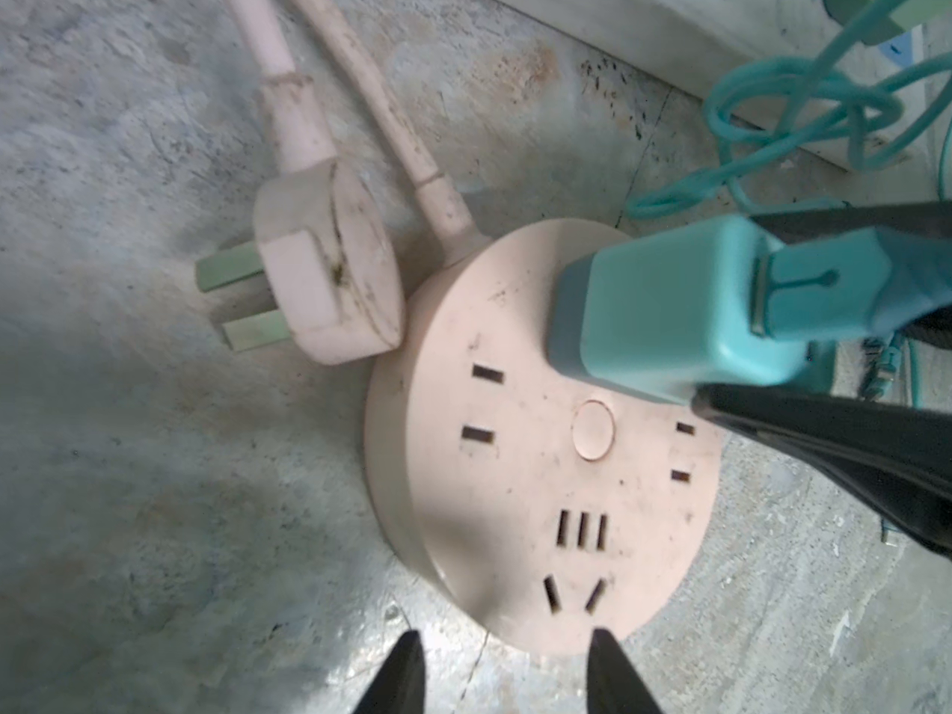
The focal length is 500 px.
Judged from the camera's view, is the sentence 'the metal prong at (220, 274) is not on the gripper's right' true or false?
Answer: true
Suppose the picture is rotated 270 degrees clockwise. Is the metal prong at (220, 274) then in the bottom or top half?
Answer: bottom
